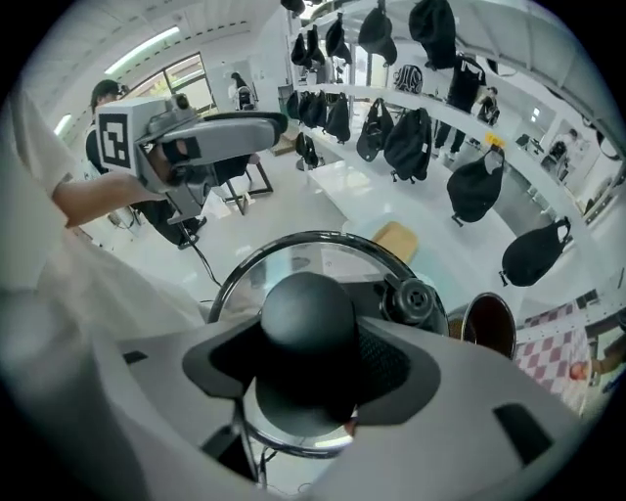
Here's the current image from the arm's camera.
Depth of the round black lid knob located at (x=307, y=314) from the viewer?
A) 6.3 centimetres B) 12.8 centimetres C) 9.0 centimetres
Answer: C
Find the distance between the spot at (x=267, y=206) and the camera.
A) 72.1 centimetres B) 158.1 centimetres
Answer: B
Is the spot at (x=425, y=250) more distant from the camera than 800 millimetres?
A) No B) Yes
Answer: A
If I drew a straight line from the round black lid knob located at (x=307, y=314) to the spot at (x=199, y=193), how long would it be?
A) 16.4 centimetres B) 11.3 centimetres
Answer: A
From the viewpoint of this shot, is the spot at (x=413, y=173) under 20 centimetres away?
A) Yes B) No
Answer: B
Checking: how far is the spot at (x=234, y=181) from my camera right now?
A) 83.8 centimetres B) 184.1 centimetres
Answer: B
